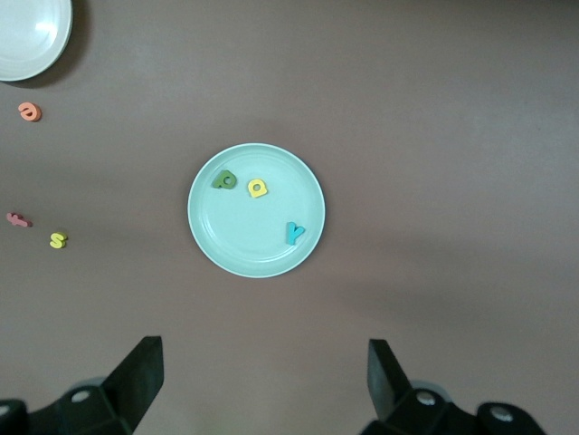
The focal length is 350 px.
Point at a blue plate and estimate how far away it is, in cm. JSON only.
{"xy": [240, 230], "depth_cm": 53.7}
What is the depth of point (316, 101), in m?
0.498
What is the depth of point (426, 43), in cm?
47.8
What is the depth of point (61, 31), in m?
0.472
